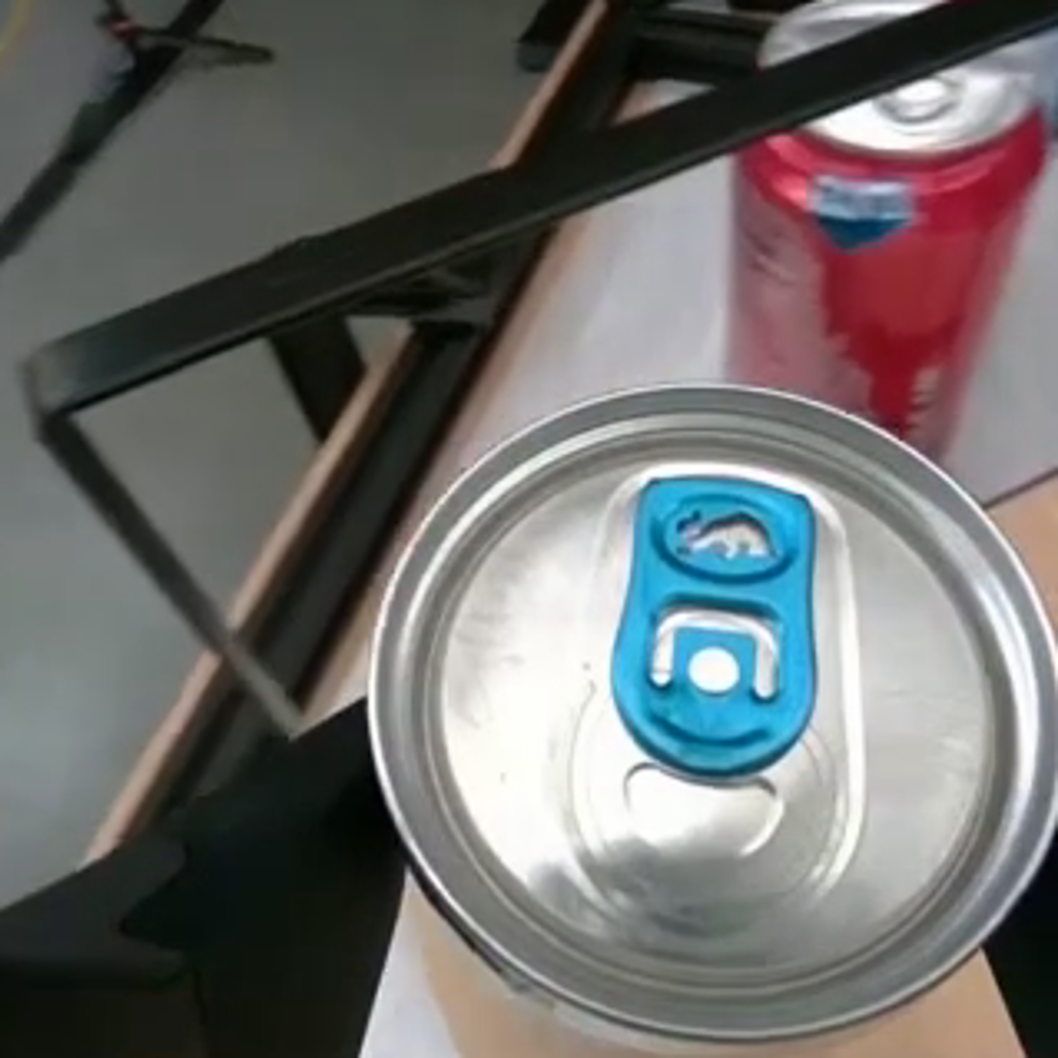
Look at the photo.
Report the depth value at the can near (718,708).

8.2 centimeters

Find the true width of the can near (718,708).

5.3 centimeters

